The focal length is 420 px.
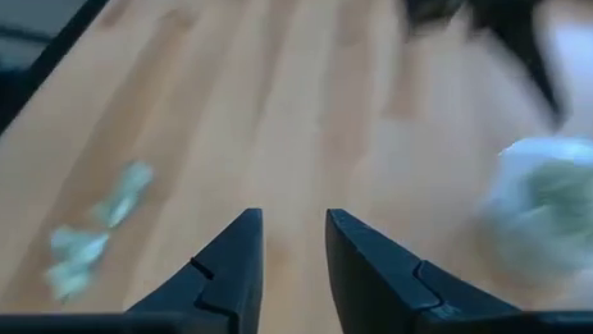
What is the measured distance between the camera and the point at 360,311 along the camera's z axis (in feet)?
0.28

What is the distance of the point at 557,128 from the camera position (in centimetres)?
38.2

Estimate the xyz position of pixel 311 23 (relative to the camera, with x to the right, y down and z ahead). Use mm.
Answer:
(15, -148, 431)

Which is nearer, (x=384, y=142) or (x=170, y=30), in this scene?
(x=384, y=142)

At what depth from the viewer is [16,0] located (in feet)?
1.29

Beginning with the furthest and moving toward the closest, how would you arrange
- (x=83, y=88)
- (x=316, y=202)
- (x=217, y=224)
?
(x=83, y=88) > (x=316, y=202) > (x=217, y=224)

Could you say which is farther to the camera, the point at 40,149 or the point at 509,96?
the point at 509,96

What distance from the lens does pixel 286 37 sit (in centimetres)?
41.2

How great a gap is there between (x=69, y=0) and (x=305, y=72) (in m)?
0.25

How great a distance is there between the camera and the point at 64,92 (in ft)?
1.08

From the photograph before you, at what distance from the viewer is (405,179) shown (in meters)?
0.32

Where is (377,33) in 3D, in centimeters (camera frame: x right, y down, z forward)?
(8.2, -13.7, 43.4)

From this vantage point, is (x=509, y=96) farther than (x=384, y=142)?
Yes

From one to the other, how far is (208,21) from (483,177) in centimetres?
29.0

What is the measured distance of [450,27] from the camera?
460mm

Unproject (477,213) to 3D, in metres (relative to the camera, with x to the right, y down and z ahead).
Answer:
(0.130, 0.033, 0.315)

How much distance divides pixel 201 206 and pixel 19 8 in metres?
0.29

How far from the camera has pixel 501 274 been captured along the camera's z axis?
287 millimetres

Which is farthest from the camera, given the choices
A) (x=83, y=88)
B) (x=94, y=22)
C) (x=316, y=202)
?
(x=94, y=22)

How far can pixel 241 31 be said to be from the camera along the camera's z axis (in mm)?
409

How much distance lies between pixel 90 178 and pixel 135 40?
0.521ft

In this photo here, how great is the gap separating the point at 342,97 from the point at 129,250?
215 millimetres

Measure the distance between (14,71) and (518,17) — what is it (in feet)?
1.22
